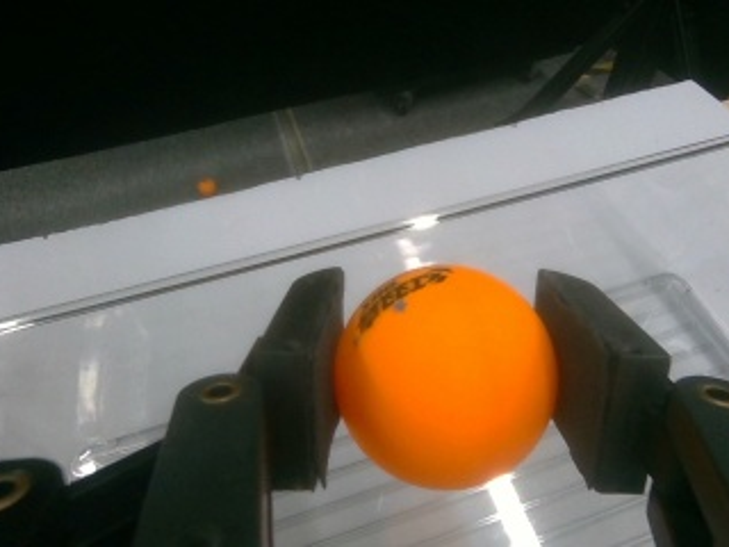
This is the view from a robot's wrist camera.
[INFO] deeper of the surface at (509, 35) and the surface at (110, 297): The surface at (509, 35)
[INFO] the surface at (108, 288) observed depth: 228 millimetres
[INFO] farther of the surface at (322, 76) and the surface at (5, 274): The surface at (322, 76)
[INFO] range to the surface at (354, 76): 1197 millimetres
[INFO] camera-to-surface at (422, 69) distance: 1231 millimetres
